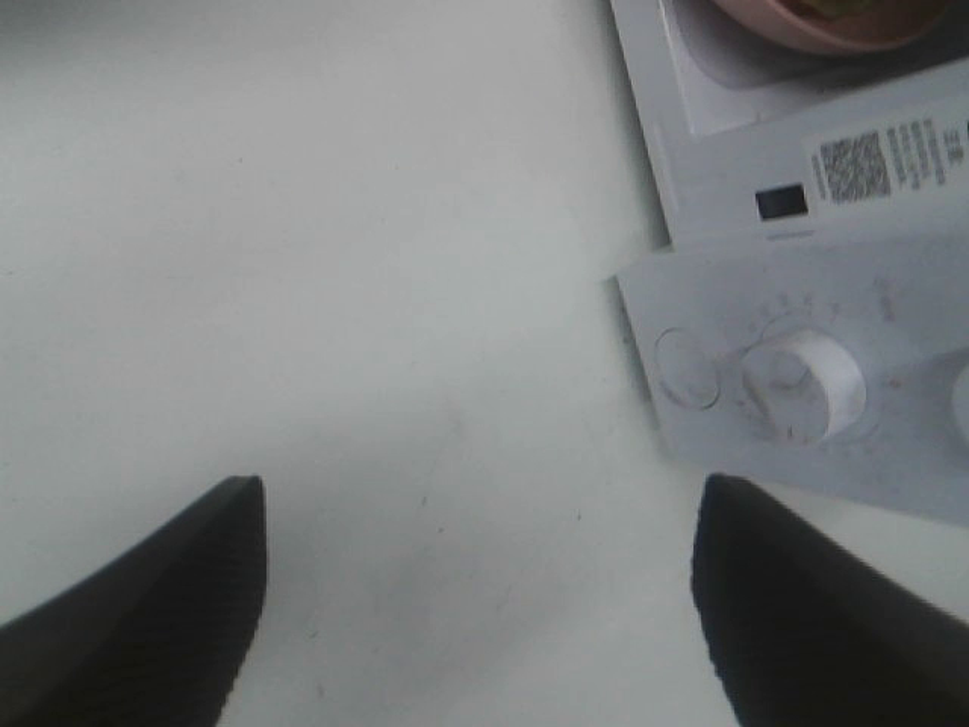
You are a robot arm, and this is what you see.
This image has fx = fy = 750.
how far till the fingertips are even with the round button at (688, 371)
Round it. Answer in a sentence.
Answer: Moving straight along its axis, the tool tip reaches the level of the round button at (688, 371) after 19 centimeters.
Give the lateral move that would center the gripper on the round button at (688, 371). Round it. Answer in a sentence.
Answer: The horizontal offset in the image from the tool tip to the round button at (688, 371) is 9 centimeters right.
